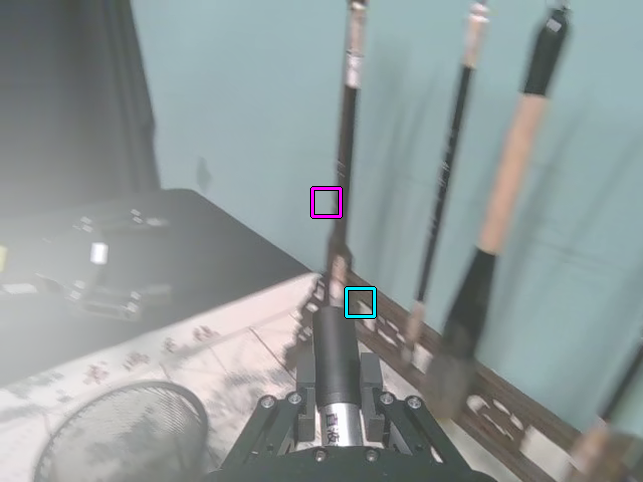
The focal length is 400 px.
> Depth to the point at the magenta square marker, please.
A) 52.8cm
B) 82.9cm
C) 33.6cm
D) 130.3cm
A
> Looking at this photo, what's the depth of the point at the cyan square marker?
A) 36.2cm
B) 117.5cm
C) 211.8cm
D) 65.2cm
A
